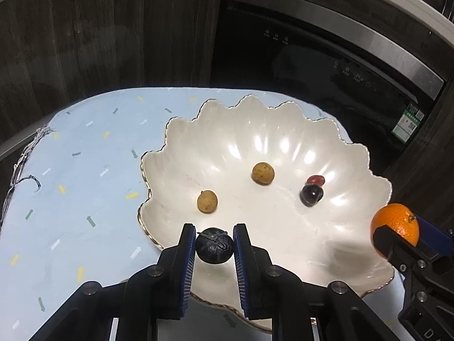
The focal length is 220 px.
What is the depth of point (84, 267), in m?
0.181
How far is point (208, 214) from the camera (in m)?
0.236
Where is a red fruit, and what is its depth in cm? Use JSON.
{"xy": [315, 179], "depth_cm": 26.5}
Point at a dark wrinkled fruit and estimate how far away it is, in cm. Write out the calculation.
Position in the image: (215, 251)
Opposite edges: (214, 227), (214, 264)
Span in the image = 264 - 227 = 37 px
Real span: about 2.0 cm
Depth = focal length * real span / span in the image = 220 * 2.0 / 37 = 11.9 cm
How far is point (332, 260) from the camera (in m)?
0.203
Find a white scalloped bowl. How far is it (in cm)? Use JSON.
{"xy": [213, 150], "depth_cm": 27.9}
